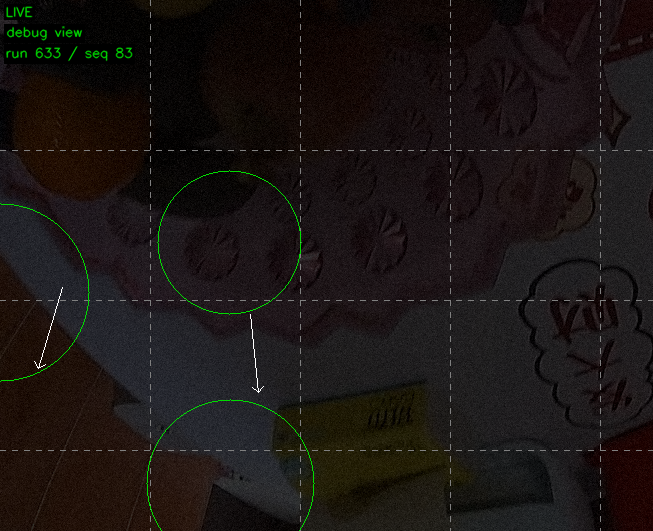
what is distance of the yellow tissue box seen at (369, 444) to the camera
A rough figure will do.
35 cm
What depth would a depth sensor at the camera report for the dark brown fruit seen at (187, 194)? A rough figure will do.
21 cm
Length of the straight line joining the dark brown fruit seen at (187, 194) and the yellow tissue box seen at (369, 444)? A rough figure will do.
22 cm
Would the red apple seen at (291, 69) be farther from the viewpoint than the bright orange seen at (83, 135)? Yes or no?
Yes
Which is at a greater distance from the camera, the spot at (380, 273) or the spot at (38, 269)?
The spot at (38, 269)
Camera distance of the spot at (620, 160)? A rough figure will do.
22 cm
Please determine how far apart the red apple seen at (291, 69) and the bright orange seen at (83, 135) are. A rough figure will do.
7 cm
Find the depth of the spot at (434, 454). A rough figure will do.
34 cm
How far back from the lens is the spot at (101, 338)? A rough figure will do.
42 cm
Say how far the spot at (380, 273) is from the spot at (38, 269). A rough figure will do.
31 cm
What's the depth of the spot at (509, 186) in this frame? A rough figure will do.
18 cm
